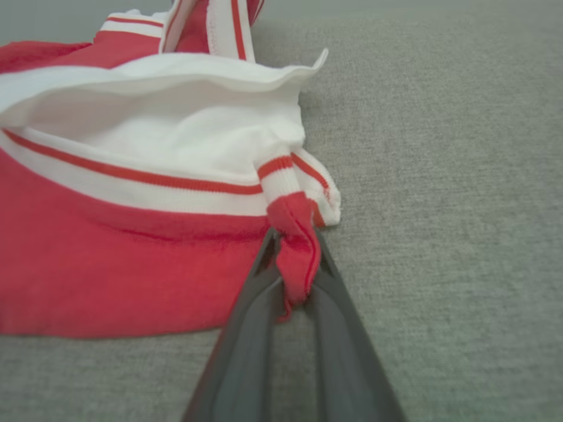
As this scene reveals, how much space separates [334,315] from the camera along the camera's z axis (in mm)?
67

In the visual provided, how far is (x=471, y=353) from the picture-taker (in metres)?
0.076

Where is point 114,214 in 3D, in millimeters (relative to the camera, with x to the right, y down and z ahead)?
(-58, 1, 100)

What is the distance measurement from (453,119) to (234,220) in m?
0.111

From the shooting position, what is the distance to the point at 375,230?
0.100m

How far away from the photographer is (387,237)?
0.098 meters

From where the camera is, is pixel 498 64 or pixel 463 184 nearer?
pixel 463 184

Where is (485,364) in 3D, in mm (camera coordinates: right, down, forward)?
(53, 40, 74)

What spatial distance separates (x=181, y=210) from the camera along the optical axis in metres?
0.099

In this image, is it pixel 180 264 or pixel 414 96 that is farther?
pixel 414 96

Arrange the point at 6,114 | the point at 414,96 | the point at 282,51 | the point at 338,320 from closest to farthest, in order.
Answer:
1. the point at 338,320
2. the point at 6,114
3. the point at 414,96
4. the point at 282,51

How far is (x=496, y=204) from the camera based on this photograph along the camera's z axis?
10.2 cm

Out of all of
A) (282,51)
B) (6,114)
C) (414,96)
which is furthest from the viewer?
(282,51)

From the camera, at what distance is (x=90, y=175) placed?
0.340ft

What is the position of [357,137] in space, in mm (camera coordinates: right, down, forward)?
(34, -33, 130)

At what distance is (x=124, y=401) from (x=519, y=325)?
0.111 m

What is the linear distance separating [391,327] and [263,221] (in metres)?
0.050

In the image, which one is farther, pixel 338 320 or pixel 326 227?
pixel 326 227

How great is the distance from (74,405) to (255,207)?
76mm

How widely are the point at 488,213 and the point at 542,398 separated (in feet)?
0.184

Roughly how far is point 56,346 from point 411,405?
10.3cm

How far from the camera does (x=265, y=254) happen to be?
8.6 centimetres

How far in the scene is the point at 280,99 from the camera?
0.123 m
